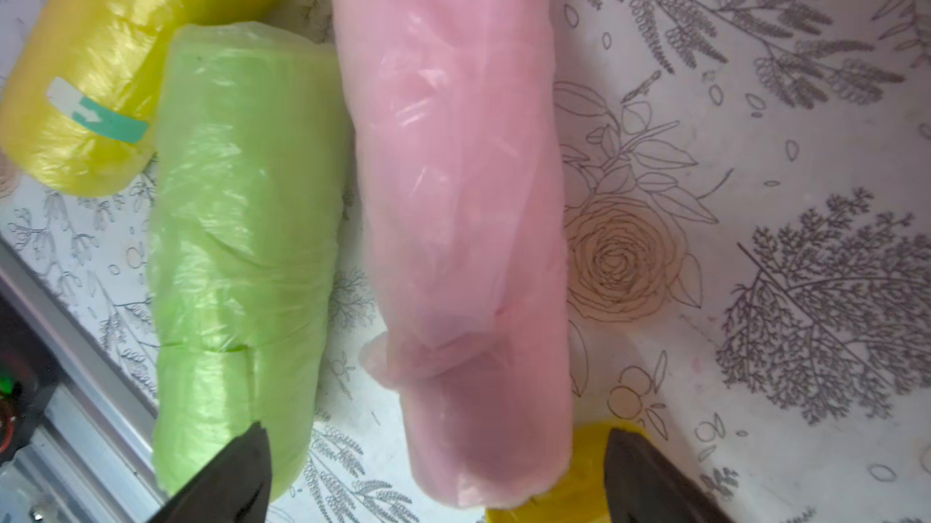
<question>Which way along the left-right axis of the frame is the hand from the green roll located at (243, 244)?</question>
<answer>right</answer>
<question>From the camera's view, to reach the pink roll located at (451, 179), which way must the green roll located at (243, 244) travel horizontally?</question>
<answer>right</answer>
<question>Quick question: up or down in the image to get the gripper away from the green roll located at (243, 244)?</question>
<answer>down</answer>
